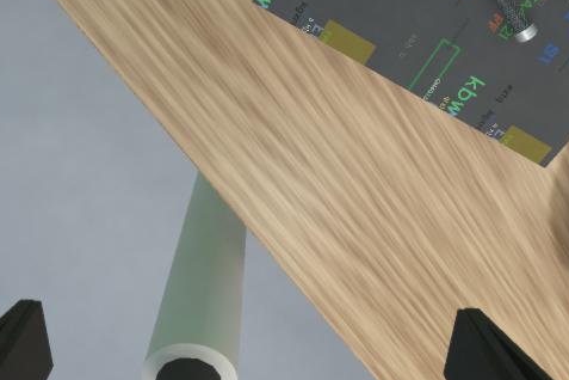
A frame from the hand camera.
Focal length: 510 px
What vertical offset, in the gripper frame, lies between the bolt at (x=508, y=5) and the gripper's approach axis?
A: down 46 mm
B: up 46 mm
B
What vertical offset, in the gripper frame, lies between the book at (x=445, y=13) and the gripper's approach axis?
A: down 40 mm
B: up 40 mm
B
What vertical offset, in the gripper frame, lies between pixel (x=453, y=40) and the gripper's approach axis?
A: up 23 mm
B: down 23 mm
A
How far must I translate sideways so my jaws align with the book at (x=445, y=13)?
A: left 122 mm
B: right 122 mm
B
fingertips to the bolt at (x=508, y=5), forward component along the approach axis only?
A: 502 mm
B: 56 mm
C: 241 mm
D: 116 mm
C
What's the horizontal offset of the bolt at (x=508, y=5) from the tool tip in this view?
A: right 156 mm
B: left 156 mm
A
